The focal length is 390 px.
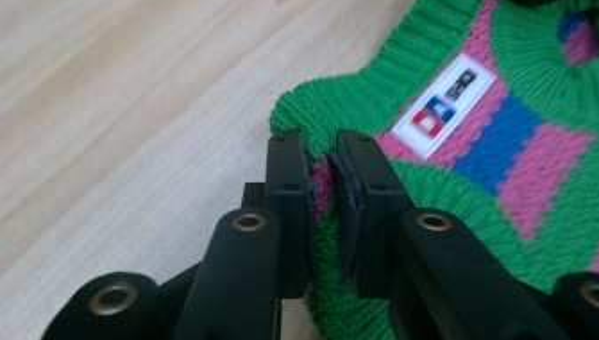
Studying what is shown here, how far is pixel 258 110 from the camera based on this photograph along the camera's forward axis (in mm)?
137

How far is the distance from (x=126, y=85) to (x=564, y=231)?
0.482 ft

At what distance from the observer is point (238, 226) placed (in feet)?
0.243

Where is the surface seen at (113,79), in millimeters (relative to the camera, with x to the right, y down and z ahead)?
(-69, -33, 142)

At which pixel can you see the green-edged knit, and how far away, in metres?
[539,169], 0.121 metres

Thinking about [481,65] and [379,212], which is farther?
[481,65]

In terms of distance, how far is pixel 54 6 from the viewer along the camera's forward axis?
155 mm

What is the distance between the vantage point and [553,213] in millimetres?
115

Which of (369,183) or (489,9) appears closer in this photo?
(369,183)

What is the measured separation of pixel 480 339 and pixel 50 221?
0.125 m

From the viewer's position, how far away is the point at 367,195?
0.258 feet

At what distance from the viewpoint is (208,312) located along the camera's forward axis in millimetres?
54

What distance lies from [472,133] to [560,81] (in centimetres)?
3.8

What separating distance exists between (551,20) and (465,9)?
0.032 meters

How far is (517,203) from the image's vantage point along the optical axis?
0.117 meters

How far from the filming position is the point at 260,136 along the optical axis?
133 mm

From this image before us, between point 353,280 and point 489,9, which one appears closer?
point 353,280

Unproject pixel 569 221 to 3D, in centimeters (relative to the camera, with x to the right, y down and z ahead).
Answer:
(7.7, 1.5, 11.2)
